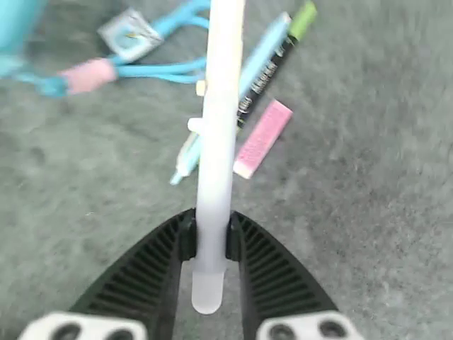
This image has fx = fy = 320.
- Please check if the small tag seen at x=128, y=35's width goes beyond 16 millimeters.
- yes
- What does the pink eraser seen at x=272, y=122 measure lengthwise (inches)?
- About 2.3 inches.
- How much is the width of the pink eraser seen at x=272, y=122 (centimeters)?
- Probably around 1.7 centimeters.
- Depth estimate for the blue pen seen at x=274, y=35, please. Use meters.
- I'd estimate 0.225 meters.
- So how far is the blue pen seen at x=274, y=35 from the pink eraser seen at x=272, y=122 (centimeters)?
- Around 6.0 centimeters, point to point.
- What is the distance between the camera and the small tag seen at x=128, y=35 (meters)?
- It's 0.215 meters away.
